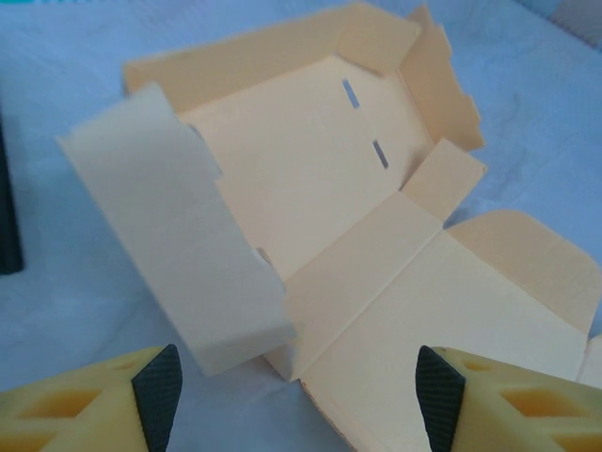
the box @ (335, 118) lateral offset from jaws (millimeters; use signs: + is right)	+24
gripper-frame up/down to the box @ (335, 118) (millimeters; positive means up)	+32
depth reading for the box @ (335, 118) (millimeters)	230
